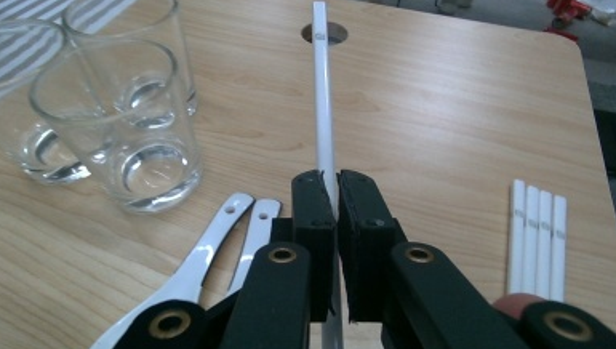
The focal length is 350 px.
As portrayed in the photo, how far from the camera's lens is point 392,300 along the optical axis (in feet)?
0.230

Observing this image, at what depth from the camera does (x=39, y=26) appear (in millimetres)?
215

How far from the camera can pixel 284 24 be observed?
38.1cm

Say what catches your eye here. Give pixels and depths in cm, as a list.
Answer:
- white chopstick [320,90]: 13.2 cm

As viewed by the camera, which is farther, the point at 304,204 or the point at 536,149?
the point at 536,149

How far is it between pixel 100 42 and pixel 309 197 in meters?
0.187

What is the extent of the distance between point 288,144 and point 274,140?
0.49 inches

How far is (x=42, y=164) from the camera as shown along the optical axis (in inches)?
9.30

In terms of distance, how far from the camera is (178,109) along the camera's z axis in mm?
189

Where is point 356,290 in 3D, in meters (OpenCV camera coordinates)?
(0.010, 0.025, 0.074)

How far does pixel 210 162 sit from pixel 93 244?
91 millimetres

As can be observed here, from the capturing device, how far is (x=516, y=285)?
19.4cm

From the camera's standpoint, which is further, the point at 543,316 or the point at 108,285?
the point at 108,285

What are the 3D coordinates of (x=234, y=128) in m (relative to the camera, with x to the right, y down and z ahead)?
(-0.059, -0.036, 0.277)

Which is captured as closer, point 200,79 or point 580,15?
point 200,79

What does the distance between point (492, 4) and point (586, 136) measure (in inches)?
77.16

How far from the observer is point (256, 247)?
0.196 m

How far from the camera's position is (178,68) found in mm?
185
